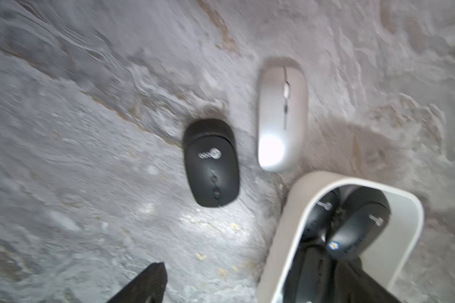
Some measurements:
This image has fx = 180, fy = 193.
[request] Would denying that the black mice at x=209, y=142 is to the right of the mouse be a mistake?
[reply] No.
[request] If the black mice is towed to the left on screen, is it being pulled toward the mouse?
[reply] No.
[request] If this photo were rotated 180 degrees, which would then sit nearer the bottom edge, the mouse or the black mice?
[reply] The mouse.
